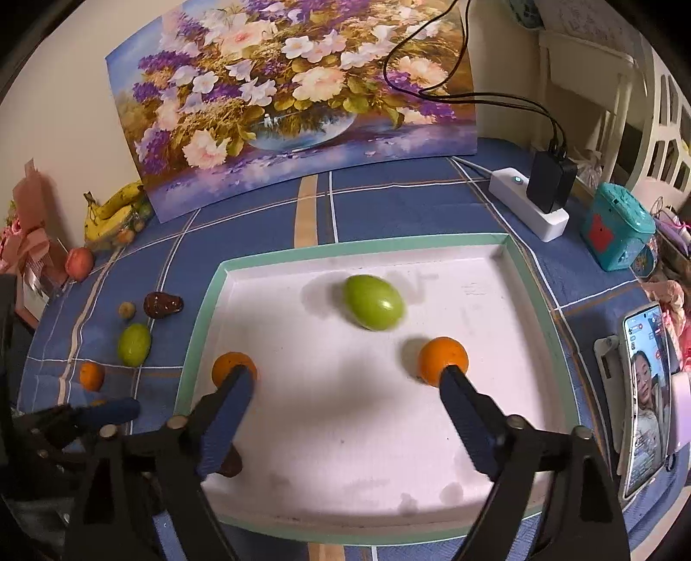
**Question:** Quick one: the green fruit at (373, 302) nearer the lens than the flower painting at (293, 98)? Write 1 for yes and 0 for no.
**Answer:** 1

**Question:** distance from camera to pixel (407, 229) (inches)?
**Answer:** ~10.8 inches.

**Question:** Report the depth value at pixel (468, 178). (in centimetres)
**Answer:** ~32.4 centimetres.

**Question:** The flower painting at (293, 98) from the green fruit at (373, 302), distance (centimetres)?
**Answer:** ~32.3 centimetres.

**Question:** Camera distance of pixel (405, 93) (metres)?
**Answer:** ~0.299 metres.

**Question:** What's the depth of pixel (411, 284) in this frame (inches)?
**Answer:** ~9.1 inches.

